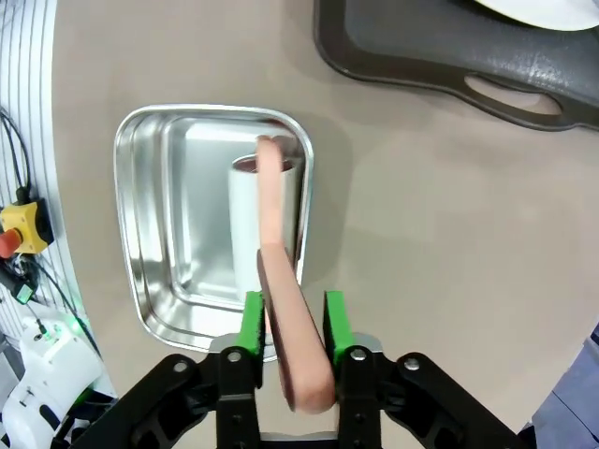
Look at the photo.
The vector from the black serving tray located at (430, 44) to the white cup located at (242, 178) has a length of 155 mm.
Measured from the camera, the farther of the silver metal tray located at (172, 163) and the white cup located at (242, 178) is the silver metal tray.
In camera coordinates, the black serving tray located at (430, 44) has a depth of 194 mm.
